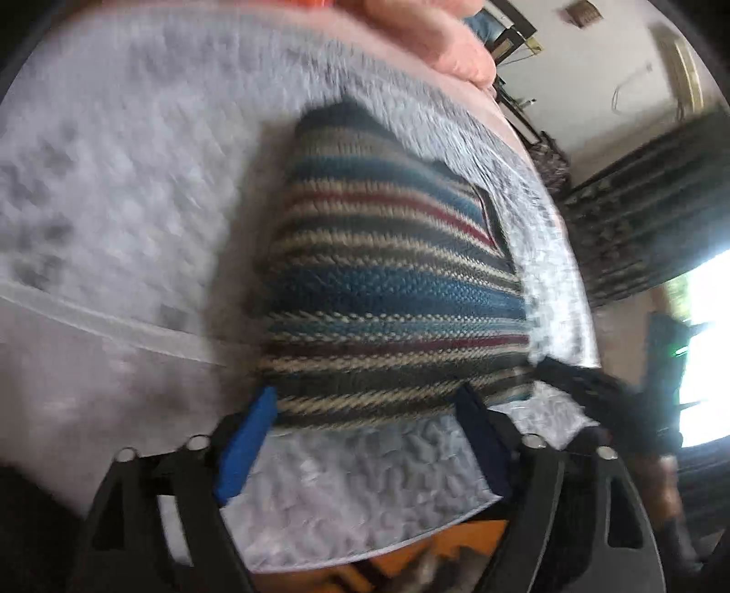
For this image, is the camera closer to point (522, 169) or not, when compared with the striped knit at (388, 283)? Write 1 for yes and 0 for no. 0
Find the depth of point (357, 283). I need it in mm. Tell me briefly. The distance from the camera to point (357, 283) is 142 millimetres.
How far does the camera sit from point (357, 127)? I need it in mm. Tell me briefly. Point (357, 127) is at a depth of 168 millimetres.
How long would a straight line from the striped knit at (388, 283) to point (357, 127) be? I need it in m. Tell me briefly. The distance of the striped knit at (388, 283) from point (357, 127) is about 0.118 metres.
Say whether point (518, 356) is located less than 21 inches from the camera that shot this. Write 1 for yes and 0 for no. 1
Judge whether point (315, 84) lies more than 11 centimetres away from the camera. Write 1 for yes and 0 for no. 1
